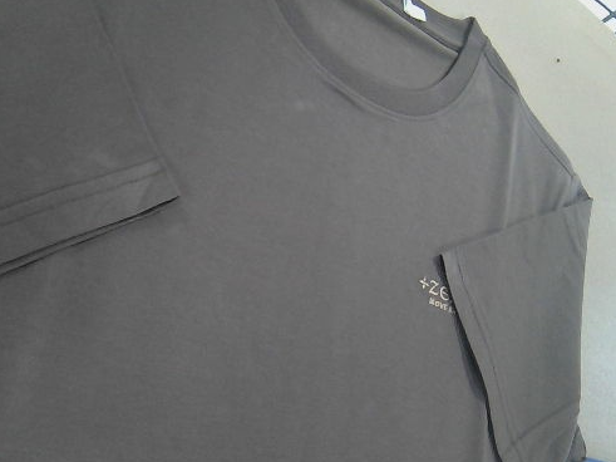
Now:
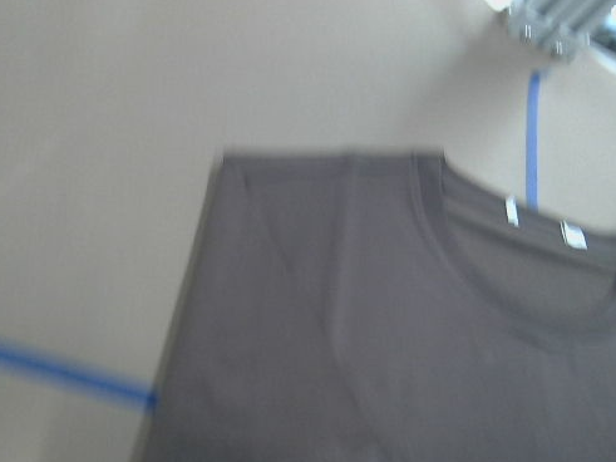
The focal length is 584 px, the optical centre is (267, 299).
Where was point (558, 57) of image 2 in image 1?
out of view
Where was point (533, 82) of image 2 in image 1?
out of view
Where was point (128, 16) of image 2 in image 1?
out of view
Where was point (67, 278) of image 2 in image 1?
out of view
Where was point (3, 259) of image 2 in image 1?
out of view
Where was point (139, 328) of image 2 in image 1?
out of view
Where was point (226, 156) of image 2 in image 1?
out of view
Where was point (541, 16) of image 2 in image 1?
out of view
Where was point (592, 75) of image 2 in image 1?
out of view
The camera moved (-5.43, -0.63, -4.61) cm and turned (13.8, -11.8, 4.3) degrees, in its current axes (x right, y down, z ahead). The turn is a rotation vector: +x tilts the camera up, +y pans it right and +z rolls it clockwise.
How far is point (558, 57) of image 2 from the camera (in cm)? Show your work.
Same point in image 1: out of view, so can't triangulate
Estimated depth ≈ 49.1 cm
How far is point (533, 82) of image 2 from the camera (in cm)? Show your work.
Same point in image 1: out of view, so can't triangulate
Estimated depth ≈ 48.6 cm
